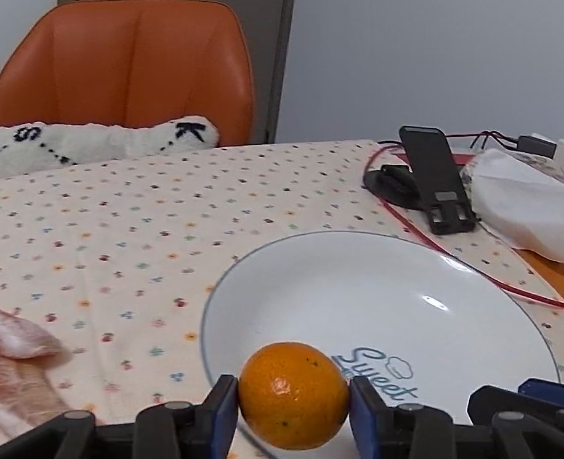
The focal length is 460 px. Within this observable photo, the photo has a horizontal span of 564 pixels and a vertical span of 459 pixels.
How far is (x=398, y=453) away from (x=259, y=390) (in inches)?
2.11

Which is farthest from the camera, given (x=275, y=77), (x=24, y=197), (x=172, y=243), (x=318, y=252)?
(x=275, y=77)

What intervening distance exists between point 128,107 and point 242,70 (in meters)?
0.227

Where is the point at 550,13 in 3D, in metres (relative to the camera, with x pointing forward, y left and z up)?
(0.773, -0.556, 0.476)

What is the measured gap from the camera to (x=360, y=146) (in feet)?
1.960

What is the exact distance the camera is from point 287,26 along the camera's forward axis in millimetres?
1736

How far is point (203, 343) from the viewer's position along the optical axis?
21.7cm

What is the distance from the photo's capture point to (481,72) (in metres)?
0.979

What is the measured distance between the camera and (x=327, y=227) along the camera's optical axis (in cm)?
40.6

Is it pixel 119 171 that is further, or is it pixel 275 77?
pixel 275 77

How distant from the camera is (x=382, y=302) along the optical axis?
1.007ft

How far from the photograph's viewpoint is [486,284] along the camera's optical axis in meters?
0.294

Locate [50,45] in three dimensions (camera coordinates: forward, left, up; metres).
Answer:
(0.701, 0.412, 0.339)

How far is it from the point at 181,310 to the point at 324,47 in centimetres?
145.6

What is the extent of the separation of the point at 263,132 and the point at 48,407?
184.0 centimetres

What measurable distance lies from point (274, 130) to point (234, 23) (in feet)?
4.128

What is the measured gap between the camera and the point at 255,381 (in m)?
0.140

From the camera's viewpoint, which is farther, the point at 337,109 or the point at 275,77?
the point at 275,77

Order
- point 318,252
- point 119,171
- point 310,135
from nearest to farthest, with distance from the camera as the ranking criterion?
point 318,252, point 119,171, point 310,135

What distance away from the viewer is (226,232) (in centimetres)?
37.8

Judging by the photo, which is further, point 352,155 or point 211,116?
point 211,116

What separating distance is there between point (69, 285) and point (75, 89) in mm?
570

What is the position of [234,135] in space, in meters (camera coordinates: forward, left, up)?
(0.706, 0.075, 0.148)
